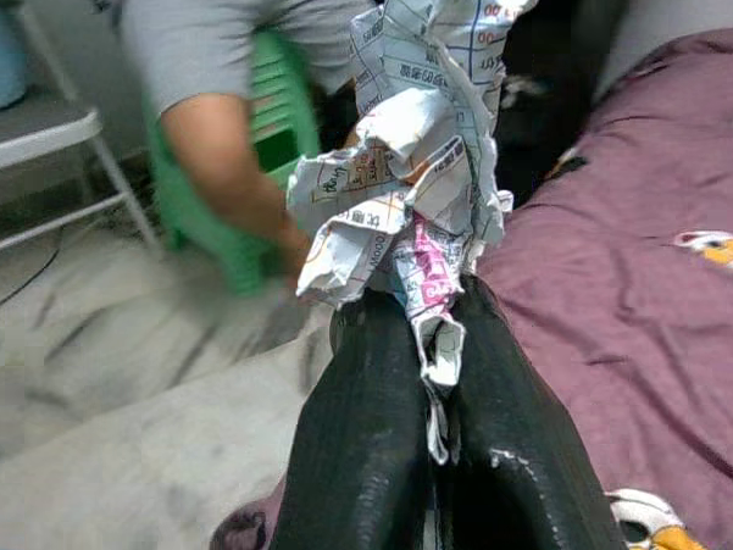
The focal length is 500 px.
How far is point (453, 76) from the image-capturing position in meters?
0.080

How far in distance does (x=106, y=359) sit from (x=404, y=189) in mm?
1110

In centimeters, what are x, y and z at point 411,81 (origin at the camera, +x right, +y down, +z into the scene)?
(0.8, -3.4, 8.6)

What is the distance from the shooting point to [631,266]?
571 millimetres

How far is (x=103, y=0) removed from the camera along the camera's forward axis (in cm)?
82.1

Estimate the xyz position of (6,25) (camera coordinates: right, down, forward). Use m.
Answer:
(-0.744, -0.518, 1.031)

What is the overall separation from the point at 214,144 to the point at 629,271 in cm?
61.3

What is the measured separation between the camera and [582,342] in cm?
46.8

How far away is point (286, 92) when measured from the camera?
1028mm

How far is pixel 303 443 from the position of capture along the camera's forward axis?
6.1 centimetres

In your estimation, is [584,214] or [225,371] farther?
[225,371]

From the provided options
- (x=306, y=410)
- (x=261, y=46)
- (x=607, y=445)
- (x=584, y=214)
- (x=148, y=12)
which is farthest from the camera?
(x=261, y=46)

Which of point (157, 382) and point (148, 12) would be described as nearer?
point (148, 12)

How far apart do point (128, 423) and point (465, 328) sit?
3.324 ft

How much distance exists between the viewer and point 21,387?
0.982 meters

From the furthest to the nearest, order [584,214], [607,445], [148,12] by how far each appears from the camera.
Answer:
[148,12]
[584,214]
[607,445]

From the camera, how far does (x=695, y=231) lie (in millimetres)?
639

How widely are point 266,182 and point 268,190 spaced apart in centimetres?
1.7

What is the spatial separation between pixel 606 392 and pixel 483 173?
0.408 meters

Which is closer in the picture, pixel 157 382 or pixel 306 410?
pixel 306 410

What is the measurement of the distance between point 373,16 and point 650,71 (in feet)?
3.979

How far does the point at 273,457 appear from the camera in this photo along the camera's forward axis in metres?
0.896

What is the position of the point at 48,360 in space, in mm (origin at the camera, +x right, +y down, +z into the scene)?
(-651, 174, 1028)
